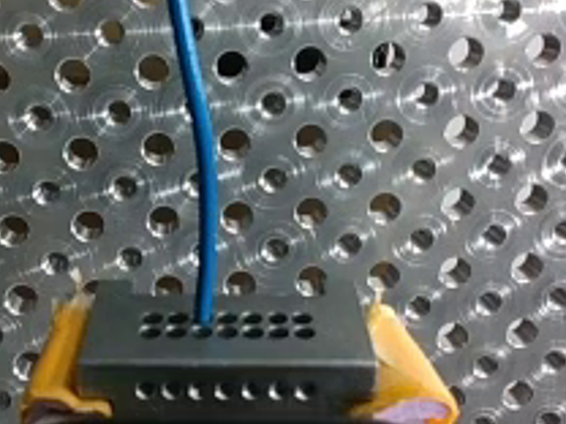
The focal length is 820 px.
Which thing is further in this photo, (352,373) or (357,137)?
(357,137)

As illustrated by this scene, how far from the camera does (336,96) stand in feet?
0.700

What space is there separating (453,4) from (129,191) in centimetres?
9.6

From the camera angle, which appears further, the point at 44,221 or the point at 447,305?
the point at 447,305

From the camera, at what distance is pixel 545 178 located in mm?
228

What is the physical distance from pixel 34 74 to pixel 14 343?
0.075 m

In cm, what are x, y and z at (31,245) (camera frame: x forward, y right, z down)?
(21.4, -6.7, 0.9)

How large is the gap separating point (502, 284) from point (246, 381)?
149 millimetres

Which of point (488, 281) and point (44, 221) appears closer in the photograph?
point (44, 221)

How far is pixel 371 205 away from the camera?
227mm

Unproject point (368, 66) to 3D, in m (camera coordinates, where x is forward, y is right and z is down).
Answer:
(0.212, 0.022, -0.037)

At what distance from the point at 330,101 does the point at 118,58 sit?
5.5cm

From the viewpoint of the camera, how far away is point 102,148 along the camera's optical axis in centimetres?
20.9

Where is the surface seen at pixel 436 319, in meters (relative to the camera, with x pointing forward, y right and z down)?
(0.237, 0.043, 0.030)

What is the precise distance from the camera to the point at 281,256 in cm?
22.6

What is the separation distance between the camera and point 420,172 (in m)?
0.226

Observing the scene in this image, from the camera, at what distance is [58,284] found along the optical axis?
0.716ft

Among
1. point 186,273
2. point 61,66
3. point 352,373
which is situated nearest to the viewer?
point 352,373

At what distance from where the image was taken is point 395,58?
216 mm

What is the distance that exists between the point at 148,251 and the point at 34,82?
0.053 meters

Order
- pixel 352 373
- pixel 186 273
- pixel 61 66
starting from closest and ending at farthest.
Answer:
1. pixel 352 373
2. pixel 61 66
3. pixel 186 273

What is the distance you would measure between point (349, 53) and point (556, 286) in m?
0.090

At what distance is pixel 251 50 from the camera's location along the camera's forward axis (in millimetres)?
206
